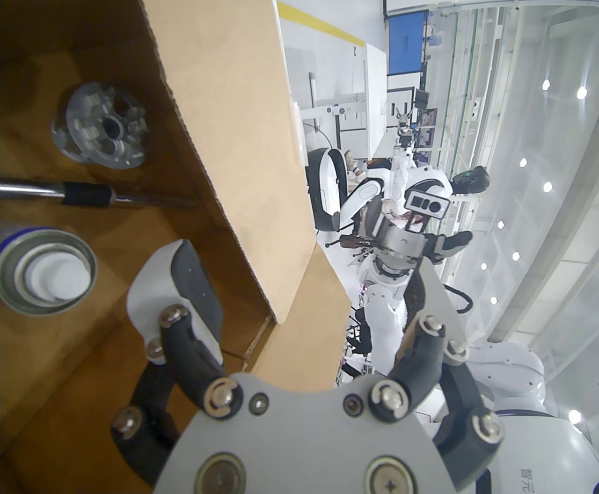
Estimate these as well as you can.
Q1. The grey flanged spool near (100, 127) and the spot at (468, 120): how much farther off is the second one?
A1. 5.2m.

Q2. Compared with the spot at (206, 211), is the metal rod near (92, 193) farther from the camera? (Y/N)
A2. N.

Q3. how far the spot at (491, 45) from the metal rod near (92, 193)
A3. 7.3m.

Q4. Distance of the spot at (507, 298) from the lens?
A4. 5.8m.

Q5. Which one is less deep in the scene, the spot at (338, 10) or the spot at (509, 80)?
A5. The spot at (338, 10).

